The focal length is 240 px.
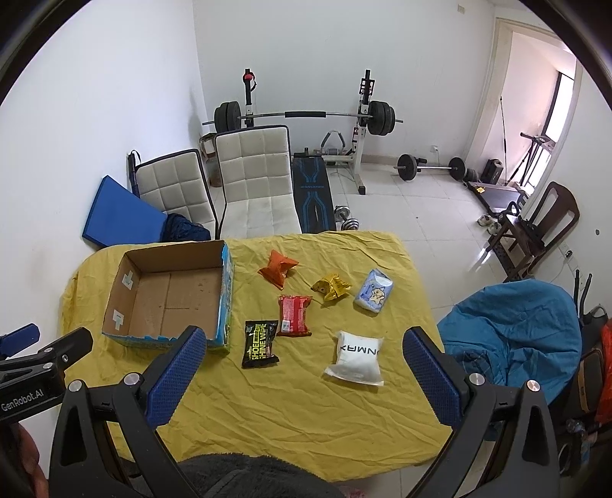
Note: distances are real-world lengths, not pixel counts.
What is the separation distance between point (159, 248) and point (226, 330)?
0.851ft

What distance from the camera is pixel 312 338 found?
1.667 feet

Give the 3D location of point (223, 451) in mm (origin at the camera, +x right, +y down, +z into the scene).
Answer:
(-163, 388, 340)

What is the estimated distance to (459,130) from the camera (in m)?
1.922

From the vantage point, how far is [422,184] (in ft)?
7.063

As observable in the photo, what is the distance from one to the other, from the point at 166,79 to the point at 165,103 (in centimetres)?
19.7

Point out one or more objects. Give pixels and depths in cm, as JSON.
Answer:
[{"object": "table", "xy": [268, 402], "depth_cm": 41.5}, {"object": "orange packet", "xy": [278, 267], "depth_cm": 57.6}, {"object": "yellow packet", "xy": [331, 288], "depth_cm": 54.4}, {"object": "white packet", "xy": [356, 358], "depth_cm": 43.6}, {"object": "black packet", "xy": [260, 344], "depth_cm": 48.6}, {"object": "red packet", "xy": [293, 315], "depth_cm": 51.7}]

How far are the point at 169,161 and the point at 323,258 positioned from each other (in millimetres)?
842

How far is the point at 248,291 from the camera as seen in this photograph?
57.4 cm

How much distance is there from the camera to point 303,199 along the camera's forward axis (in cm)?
168.9

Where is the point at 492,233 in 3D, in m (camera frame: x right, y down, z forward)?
(1.743, -0.237, 1.675)

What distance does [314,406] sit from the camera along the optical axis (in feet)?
1.354

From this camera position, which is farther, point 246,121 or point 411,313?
point 246,121

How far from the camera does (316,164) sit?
1.894 m

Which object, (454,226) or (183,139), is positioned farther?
(454,226)

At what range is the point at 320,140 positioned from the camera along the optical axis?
2028 mm

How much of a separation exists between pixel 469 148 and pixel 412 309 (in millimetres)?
2673

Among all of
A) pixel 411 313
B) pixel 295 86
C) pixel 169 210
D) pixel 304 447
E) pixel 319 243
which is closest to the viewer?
pixel 304 447
